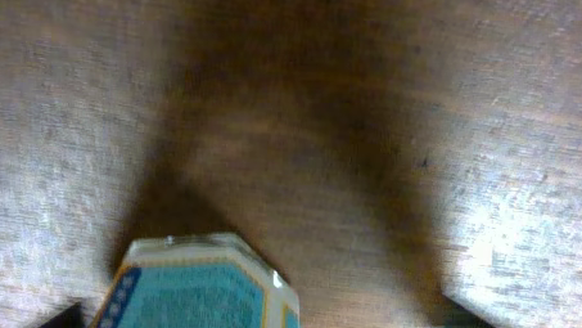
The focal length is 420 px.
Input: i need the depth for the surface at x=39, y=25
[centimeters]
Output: 6.9cm.
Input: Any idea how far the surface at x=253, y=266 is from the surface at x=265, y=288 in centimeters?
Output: 0.5cm.
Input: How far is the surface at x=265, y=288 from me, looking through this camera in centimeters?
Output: 8.2cm.
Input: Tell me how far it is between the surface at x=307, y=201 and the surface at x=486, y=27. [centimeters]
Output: 4.4cm.
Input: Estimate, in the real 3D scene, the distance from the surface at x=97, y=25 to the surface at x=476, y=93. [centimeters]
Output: 6.6cm.
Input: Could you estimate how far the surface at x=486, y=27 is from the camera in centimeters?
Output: 6.8cm.
